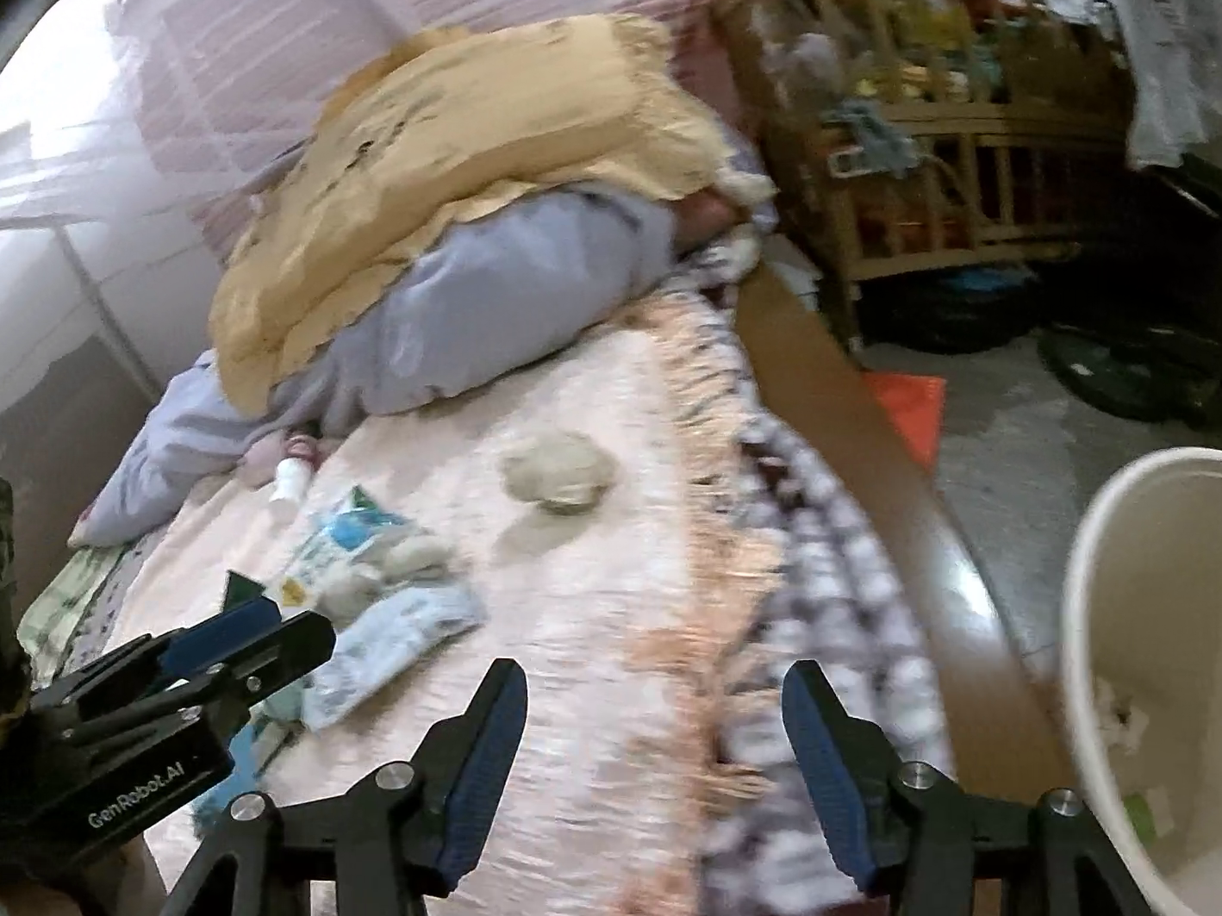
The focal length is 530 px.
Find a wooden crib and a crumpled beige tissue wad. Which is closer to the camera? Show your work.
Wooden crib: at (925, 123), depth: about 61.5 cm
Crumpled beige tissue wad: at (559, 470), depth: about 28.4 cm
Comparison: 28.4 < 61.5
Closer to the camera: crumpled beige tissue wad
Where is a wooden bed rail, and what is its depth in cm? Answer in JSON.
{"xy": [882, 476], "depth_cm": 25.4}
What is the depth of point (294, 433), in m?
0.567
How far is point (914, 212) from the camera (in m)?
0.765
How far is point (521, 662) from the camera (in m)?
0.247
